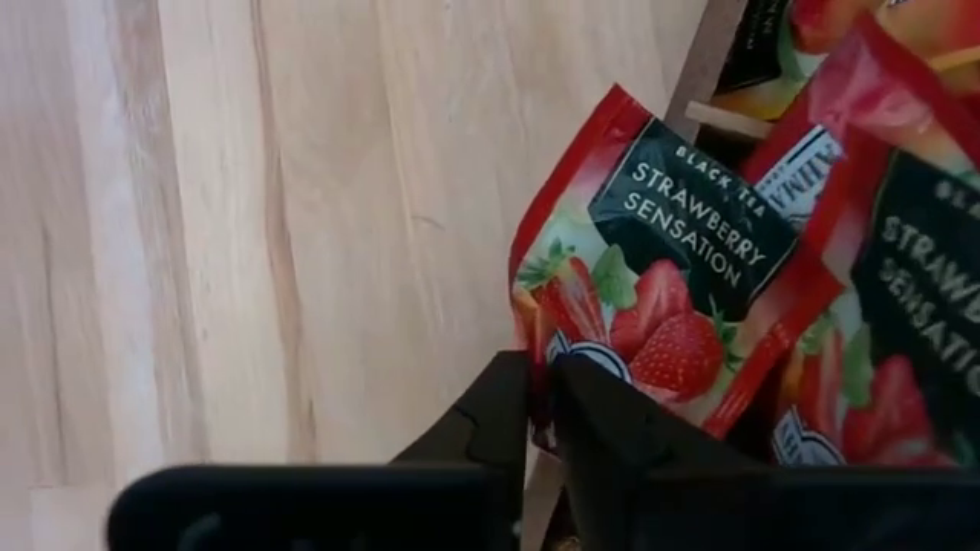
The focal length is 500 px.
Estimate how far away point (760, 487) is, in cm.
3.8
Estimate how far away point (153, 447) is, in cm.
19.9
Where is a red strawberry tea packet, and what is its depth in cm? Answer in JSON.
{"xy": [671, 285], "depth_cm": 10.3}
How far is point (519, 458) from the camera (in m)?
0.064
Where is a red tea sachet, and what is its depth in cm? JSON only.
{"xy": [876, 92], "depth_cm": 9.0}
